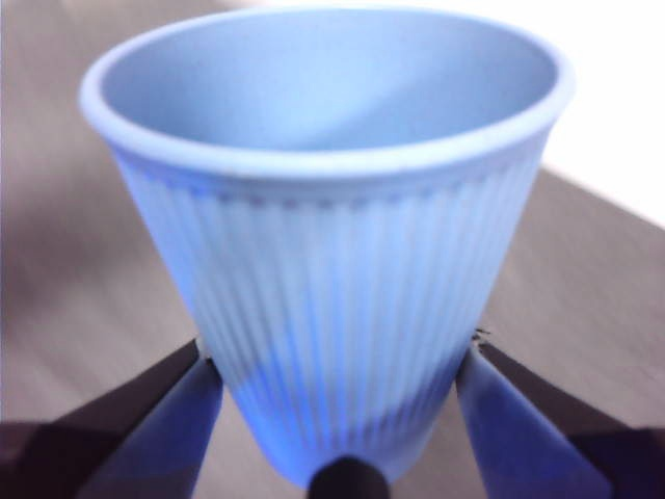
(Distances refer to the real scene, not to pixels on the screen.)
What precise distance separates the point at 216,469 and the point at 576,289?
1.399ft

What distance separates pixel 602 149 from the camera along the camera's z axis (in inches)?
25.11

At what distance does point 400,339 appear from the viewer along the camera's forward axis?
0.076 m

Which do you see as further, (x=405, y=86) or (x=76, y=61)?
(x=76, y=61)

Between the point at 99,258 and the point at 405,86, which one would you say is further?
the point at 99,258

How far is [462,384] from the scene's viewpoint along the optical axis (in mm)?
118

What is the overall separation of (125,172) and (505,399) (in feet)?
0.272

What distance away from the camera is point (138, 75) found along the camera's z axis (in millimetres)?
84

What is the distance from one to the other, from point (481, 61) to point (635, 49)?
595 millimetres

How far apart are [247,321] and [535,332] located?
467mm

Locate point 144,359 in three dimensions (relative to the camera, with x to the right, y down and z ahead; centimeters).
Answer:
(-15.2, 8.6, 36.5)

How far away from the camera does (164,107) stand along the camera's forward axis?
0.091 metres

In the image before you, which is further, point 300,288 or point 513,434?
point 513,434

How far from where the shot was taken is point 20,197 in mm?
427

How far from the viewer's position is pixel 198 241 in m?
0.063

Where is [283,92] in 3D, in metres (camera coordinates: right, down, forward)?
(-0.013, -0.036, 0.109)

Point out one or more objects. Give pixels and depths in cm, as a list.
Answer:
- cup [333, 239]: 5.8 cm

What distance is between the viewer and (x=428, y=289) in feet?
0.227
